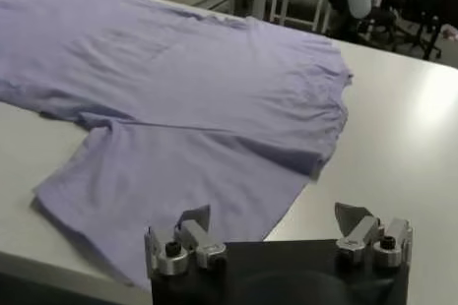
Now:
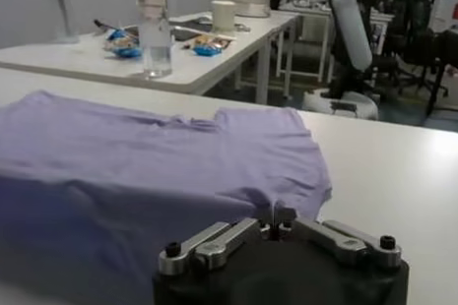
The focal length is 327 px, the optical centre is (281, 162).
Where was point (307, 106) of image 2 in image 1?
hidden
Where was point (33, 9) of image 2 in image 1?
out of view
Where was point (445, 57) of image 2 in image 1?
[444, 16]
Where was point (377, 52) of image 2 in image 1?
[376, 4]
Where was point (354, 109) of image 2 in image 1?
hidden
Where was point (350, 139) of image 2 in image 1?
[350, 59]
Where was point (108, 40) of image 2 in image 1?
out of view
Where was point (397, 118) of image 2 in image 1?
hidden
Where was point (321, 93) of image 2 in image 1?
hidden
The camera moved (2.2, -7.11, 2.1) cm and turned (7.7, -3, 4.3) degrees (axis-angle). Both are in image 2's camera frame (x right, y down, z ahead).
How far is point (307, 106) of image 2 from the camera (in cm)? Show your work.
Same point in image 1: hidden, so can't triangulate
Depth: about 239.4 cm
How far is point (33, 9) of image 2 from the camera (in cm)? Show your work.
Same point in image 1: out of view, so can't triangulate
Depth: about 173.3 cm
